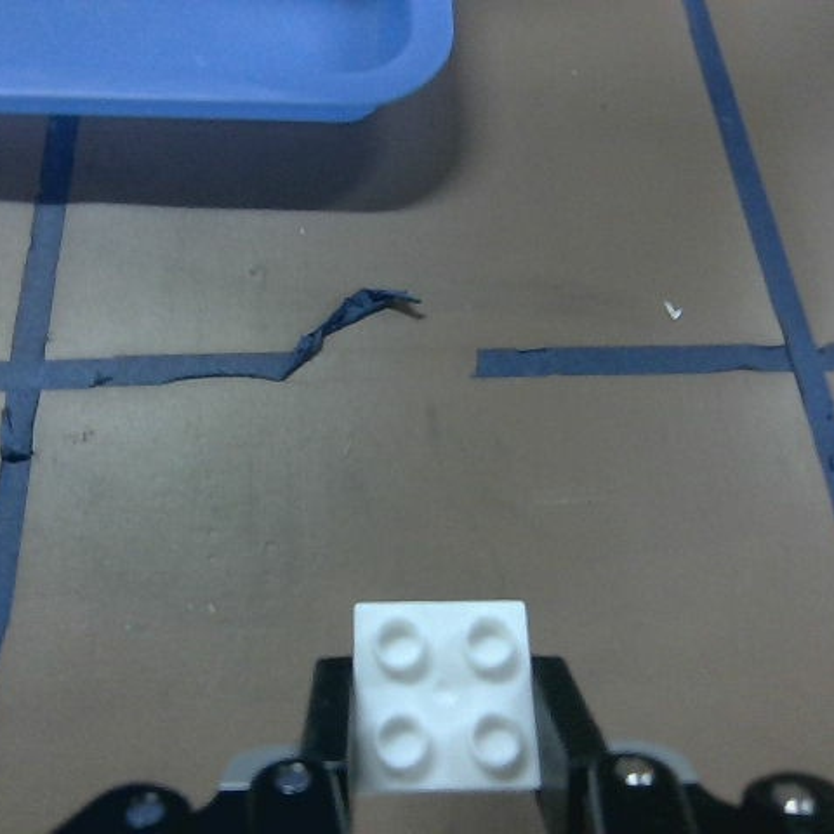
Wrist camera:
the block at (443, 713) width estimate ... 31 millimetres.
